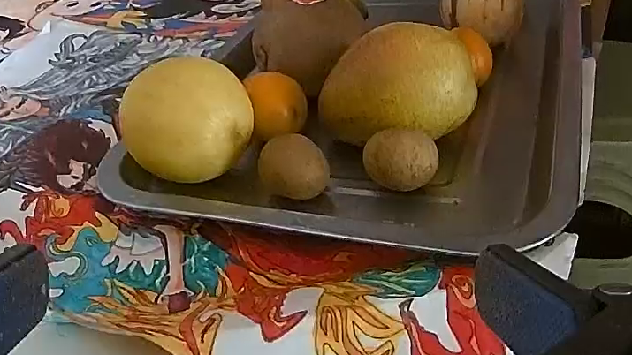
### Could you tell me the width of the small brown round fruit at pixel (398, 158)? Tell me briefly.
30 mm or so.

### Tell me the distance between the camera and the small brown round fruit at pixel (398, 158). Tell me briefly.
253 mm.

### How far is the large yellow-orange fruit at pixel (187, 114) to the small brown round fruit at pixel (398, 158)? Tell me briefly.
I get 87 mm.

